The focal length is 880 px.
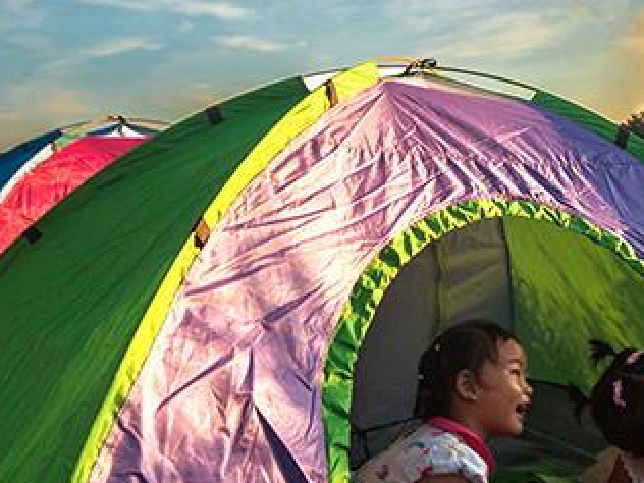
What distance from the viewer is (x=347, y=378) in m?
2.53

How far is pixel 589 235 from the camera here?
2.89 meters

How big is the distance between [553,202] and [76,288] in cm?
156

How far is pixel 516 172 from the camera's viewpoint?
294 centimetres

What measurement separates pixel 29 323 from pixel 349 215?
1.15m

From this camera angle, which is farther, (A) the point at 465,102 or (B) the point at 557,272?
(B) the point at 557,272

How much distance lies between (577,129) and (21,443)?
207 centimetres

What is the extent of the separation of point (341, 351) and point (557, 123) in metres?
1.32

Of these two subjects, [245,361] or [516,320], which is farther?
[516,320]

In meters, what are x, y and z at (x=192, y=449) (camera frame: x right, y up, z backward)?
(-0.30, -0.52, -2.39)

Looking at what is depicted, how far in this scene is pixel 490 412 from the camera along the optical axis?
9.29ft

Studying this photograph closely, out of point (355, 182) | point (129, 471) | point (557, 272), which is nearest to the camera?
point (129, 471)

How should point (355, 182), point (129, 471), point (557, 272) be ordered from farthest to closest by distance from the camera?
point (557, 272), point (355, 182), point (129, 471)

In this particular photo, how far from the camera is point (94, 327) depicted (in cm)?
268

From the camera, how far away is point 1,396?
9.91 feet

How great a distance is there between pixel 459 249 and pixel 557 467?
1129 mm

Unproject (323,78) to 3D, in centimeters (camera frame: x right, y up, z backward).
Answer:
(1, 56, -308)

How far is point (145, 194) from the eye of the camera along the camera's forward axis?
325 centimetres

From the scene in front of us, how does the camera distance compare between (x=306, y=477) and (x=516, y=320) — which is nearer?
(x=306, y=477)

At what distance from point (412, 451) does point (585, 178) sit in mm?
1124

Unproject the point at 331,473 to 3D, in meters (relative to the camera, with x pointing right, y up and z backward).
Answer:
(0.04, -0.60, -2.40)

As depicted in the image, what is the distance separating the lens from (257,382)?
2.45m

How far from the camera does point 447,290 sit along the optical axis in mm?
4253
